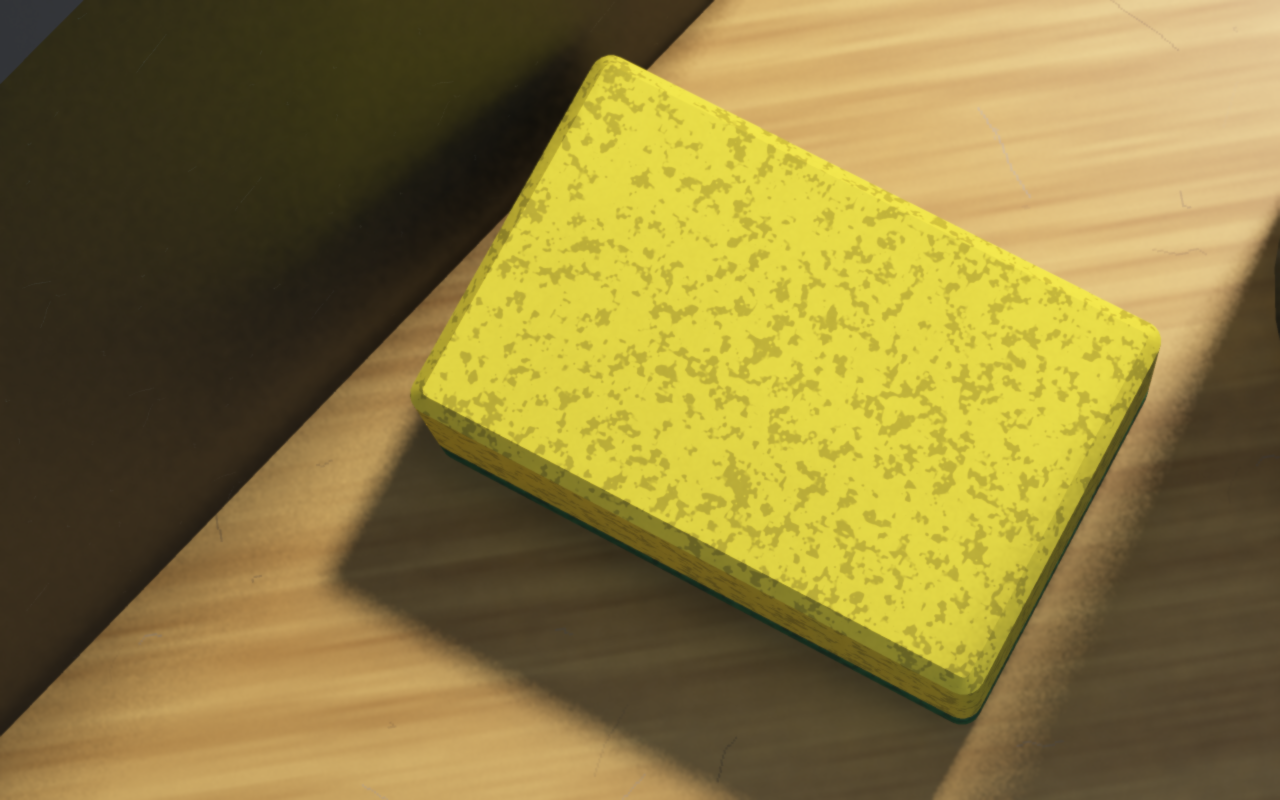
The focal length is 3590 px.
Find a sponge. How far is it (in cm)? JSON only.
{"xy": [787, 387], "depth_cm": 48.5}
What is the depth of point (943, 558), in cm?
47.9
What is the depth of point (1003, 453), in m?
0.481
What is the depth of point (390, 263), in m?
0.502
